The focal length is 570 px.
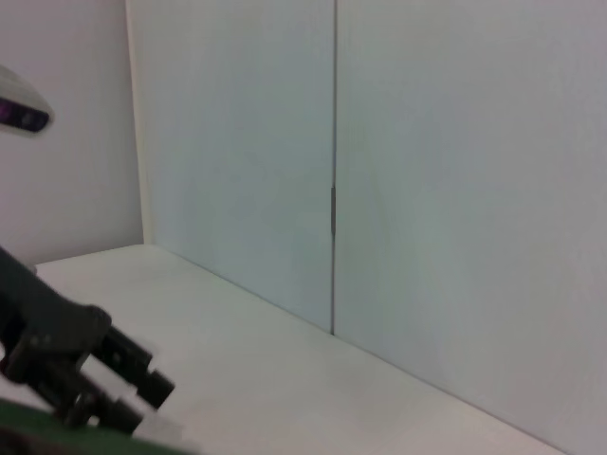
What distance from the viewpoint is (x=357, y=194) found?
1.713ft

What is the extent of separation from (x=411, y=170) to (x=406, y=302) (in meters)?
0.118

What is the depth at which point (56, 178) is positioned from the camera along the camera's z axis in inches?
30.09

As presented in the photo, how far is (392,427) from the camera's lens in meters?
0.453

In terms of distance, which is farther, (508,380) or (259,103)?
(259,103)

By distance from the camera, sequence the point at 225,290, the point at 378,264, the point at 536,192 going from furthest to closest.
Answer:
the point at 225,290 → the point at 378,264 → the point at 536,192

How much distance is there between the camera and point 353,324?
561 mm

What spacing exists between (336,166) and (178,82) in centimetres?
28.5

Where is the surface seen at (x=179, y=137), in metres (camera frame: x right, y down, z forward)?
(-0.167, -0.117, 0.736)

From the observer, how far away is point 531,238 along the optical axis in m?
0.403

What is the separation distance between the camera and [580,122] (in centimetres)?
36.4

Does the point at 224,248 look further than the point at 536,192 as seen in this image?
Yes

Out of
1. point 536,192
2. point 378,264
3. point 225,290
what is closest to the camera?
point 536,192

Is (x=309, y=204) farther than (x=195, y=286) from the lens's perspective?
No

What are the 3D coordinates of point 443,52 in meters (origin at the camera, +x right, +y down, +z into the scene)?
(0.098, -0.131, 0.427)

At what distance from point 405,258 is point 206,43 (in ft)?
1.140

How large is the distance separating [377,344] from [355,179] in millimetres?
157

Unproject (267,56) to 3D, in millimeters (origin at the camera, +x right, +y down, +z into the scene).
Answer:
(-42, -174, 578)

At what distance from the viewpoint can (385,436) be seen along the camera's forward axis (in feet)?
1.447

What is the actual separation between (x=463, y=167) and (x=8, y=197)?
57.8 cm

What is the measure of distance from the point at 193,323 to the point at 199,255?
0.522 ft

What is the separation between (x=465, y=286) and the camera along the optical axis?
453mm

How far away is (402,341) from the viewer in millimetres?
516
